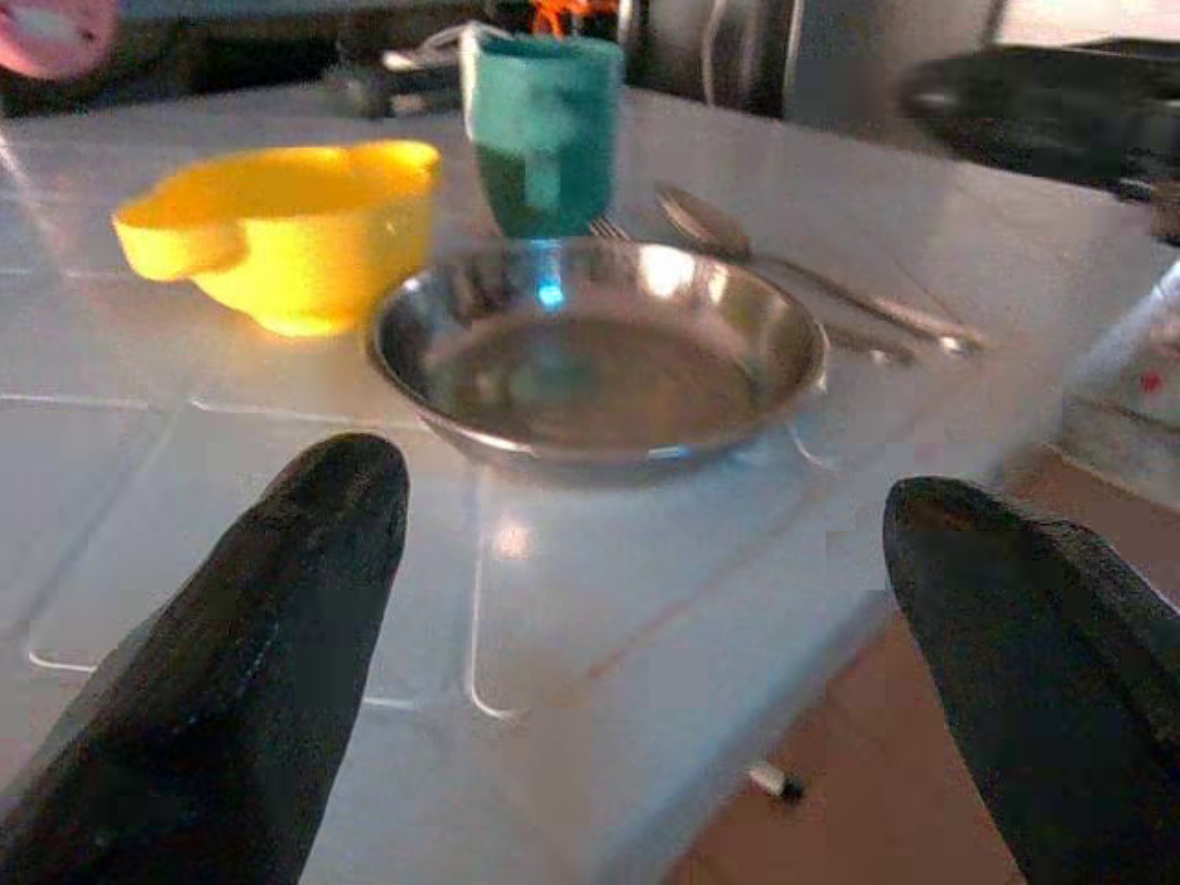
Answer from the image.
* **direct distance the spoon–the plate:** 146 mm
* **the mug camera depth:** 352 mm
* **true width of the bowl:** 111 mm
